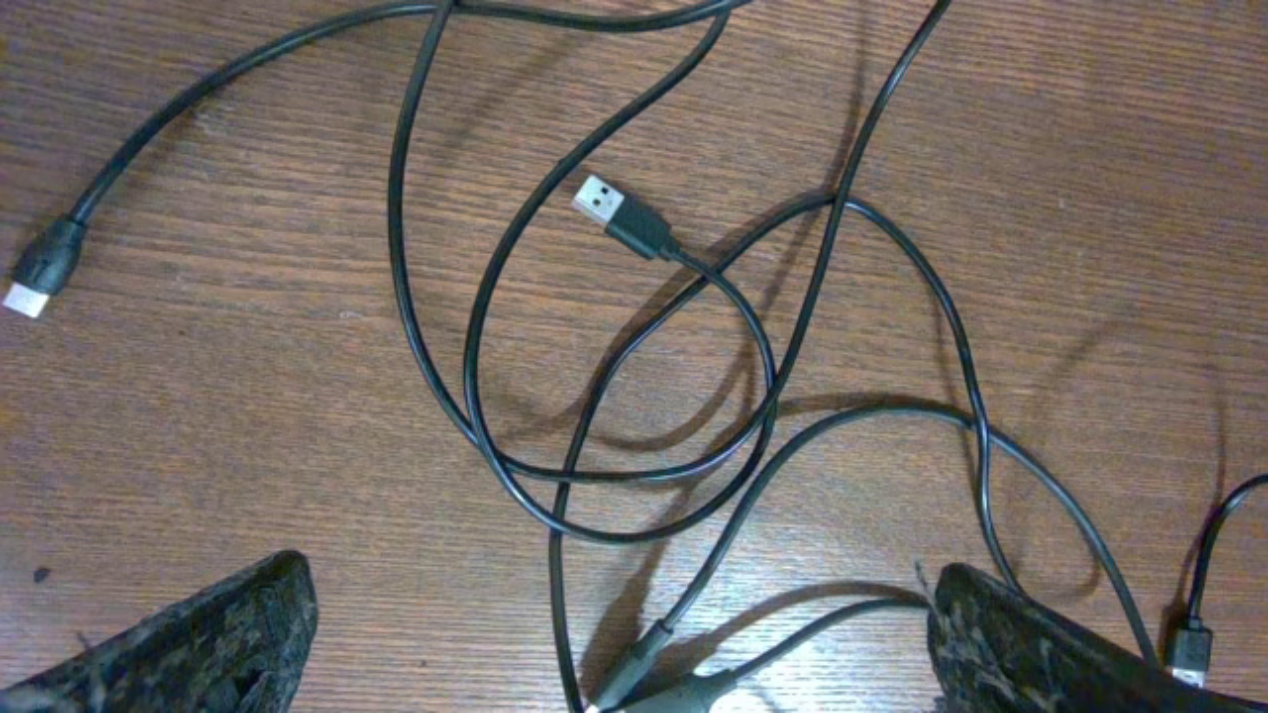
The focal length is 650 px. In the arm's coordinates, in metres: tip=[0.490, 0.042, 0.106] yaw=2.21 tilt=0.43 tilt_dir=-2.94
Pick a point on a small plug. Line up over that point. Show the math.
Small plug: at (627, 218)
Going straight down, the gripper lands at: (562, 449)
Error right in the image ~ 0.019 m
Error up in the image ~ 0.073 m
Image right, in the arm's axes = (cos(yaw), sin(yaw)) = (cos(2.21), sin(2.21)) = (-0.597, 0.803)
Image up, in the arm's axes = (-sin(yaw), cos(yaw)) = (-0.803, -0.597)
Move = error right * image right + error up * image up = 0.019 * (-0.597, 0.803) + 0.073 * (-0.803, -0.597) = (-0.070, -0.028) m
Target = tip + move = (0.490, 0.042) + (-0.070, -0.028) = (0.420, 0.014) m
Length of the move = sqrt((-0.070)**2 + (-0.028)**2) = 0.075 m
Already lined up (within 0.02 m)? 0.075 >= 0.02, so no
